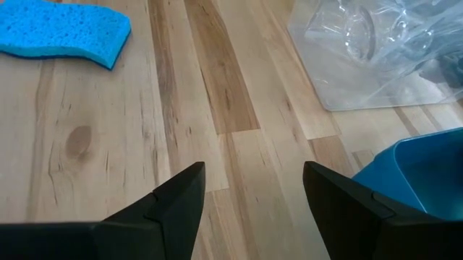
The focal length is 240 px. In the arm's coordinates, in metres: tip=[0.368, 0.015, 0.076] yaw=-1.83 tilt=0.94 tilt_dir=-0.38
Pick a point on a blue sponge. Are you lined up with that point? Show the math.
Blue sponge: pixel (48, 29)
Spot straight below the gripper: (231, 213)
Error right in the picture ≈ -0.172 m
Error up in the picture ≈ 0.146 m
Picture right, in the arm's axes = (cos(yaw), sin(yaw)) = (cos(-1.83), sin(-1.83)) = (-0.256, -0.967)
Picture up, in the arm's axes = (-sin(yaw), cos(yaw)) = (0.967, -0.256)
Move = error right · picture right + error up · picture up = -0.172 · (-0.256, -0.967) + 0.146 · (0.967, -0.256) = (0.185, 0.129) m
New position = tip + move = (0.368, 0.015) + (0.185, 0.129) = (0.553, 0.144) m
Length of the move = √(0.185² + 0.129²) = 0.226 m
Lined up (within 0.02 m)? 0.226 ≥ 0.02, so no
